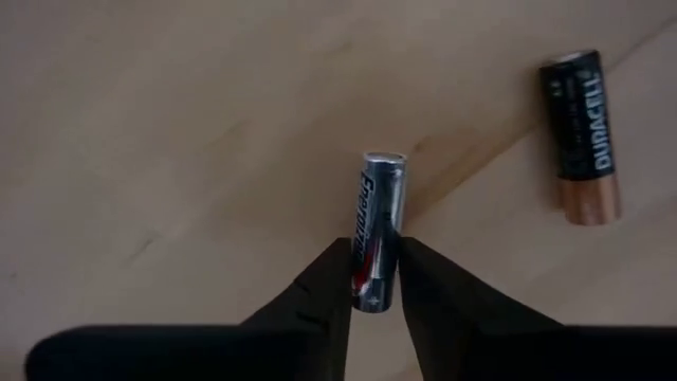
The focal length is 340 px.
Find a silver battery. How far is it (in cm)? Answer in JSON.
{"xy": [377, 246], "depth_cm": 9.4}
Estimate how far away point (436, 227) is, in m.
0.113
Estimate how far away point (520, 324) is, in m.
0.057
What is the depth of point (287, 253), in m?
0.116
